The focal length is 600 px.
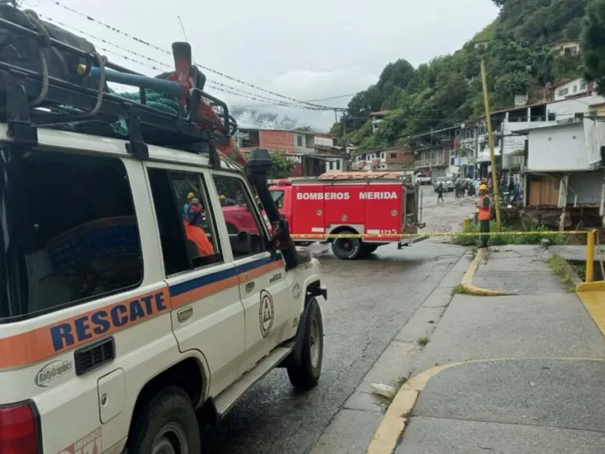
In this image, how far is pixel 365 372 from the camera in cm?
619

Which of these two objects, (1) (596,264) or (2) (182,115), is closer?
(2) (182,115)

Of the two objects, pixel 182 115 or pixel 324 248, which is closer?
pixel 182 115

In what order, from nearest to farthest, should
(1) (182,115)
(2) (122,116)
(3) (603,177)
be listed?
1. (2) (122,116)
2. (1) (182,115)
3. (3) (603,177)

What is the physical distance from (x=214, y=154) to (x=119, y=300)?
158 cm

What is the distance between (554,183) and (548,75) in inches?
2260

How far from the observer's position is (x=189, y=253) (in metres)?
3.45

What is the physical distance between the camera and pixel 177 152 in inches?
140

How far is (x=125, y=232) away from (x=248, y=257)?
149cm

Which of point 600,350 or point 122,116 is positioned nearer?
point 122,116

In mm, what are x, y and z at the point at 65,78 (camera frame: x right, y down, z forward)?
(-1120, -699, 2831)

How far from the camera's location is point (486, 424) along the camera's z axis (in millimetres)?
4357

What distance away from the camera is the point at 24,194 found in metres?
2.32

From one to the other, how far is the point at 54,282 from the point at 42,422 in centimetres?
54

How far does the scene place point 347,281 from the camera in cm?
1259

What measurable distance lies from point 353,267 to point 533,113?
5358cm

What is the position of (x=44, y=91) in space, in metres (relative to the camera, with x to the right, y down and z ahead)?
(-1.02, -0.53, 2.36)

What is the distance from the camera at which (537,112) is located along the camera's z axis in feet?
202

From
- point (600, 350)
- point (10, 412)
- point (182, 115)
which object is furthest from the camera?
point (600, 350)

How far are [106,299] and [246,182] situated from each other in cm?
223

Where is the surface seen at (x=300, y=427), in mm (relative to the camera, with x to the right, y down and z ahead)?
(-19, 1586, 4770)

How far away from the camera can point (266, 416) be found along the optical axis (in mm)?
5009

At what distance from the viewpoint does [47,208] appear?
2.44 metres
